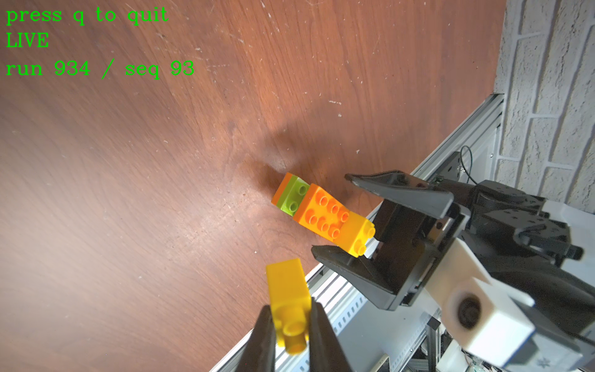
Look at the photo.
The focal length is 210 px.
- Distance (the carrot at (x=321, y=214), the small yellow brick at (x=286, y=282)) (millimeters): 104
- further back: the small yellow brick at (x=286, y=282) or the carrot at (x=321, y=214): carrot
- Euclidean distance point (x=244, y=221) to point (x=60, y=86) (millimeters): 154
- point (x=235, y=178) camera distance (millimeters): 197
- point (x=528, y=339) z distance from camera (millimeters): 110
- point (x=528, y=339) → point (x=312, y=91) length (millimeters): 225
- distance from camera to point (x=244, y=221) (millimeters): 215
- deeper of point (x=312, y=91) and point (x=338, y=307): point (x=338, y=307)
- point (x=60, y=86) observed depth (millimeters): 125
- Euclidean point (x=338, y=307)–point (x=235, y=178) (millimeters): 271
